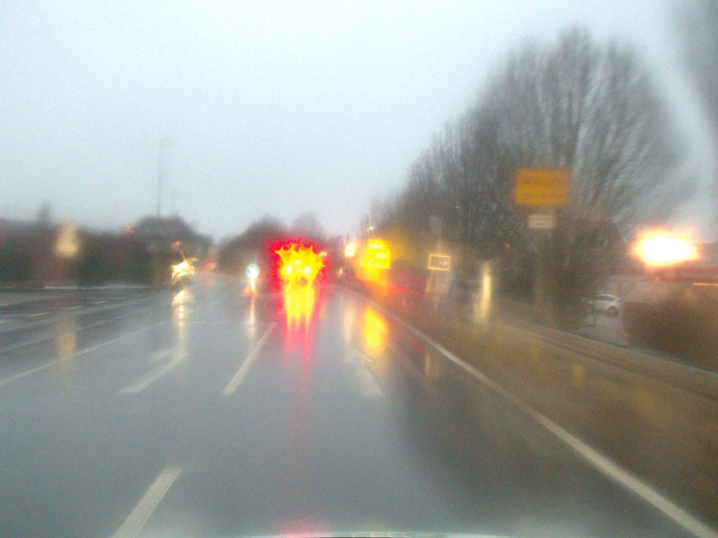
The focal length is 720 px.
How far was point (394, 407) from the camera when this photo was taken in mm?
45882

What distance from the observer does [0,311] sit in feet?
103

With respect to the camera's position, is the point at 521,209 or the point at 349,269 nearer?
the point at 521,209

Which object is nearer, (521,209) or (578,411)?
(578,411)

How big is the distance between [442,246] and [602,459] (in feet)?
61.5

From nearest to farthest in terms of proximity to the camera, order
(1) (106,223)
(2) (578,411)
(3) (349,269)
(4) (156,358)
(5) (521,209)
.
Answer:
(2) (578,411) < (4) (156,358) < (5) (521,209) < (1) (106,223) < (3) (349,269)

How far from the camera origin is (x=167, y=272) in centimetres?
4572

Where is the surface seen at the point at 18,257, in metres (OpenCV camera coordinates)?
(-14.99, -0.48, 31.80)

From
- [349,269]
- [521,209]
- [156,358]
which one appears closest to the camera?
[156,358]

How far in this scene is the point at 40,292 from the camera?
104ft

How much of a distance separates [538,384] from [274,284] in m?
29.5

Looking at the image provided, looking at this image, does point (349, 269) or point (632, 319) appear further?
point (349, 269)

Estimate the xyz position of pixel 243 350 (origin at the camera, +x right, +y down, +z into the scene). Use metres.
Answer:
(-5.26, 3.54, 32.95)

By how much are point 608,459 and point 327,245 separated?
58611 millimetres

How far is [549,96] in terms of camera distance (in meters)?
18.9

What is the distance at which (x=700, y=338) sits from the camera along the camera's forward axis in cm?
2040

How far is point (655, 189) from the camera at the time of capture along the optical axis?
20.9m

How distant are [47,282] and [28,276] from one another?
2.53 meters

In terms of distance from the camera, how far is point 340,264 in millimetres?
52949

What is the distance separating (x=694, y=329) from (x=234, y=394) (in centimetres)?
1614

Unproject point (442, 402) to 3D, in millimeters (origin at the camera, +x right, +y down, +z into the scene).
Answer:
(2789, 4262, 24338)

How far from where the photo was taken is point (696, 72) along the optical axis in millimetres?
8515

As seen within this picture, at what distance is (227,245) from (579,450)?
1097 inches
